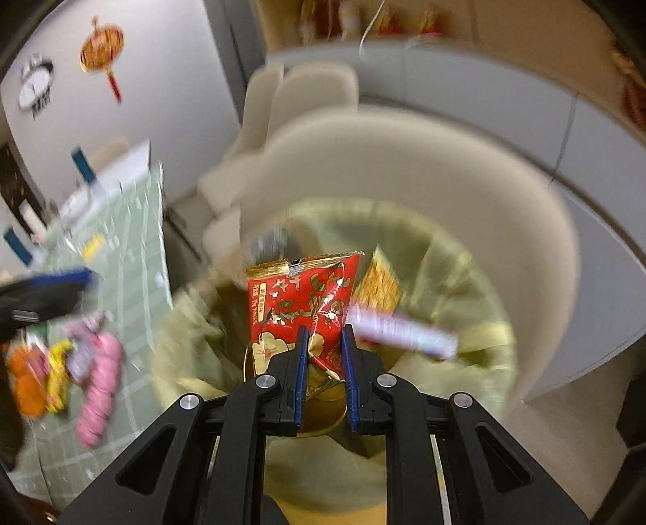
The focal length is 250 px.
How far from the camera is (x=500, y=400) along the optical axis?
0.314 feet

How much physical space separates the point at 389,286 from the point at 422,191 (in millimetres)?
83

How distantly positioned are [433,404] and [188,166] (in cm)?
225.8

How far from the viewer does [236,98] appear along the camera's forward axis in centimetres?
148.1

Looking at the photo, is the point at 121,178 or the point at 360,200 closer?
the point at 360,200

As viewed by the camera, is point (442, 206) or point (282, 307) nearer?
point (282, 307)

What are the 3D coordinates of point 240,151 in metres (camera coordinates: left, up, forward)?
(0.452, 0.647, 1.182)

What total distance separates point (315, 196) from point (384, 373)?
18.2cm

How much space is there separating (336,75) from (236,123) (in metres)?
1.655

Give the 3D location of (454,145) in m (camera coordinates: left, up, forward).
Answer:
(-0.101, 0.097, 0.156)

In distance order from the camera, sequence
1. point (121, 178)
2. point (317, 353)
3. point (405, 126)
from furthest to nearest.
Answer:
point (121, 178)
point (405, 126)
point (317, 353)

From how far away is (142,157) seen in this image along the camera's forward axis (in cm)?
67.5

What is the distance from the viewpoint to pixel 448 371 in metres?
0.135

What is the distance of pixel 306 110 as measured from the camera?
612 mm

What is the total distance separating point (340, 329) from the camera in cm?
12.8

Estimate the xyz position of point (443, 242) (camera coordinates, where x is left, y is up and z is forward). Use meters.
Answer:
(-0.094, 0.023, 0.180)

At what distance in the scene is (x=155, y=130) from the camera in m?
1.370

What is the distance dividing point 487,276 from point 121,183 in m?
0.901

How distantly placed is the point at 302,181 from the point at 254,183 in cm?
6.7

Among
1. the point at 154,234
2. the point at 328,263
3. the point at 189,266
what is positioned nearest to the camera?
the point at 328,263

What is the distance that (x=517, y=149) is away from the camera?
0.350 meters

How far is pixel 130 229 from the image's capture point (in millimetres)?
350

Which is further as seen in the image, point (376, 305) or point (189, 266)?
point (189, 266)
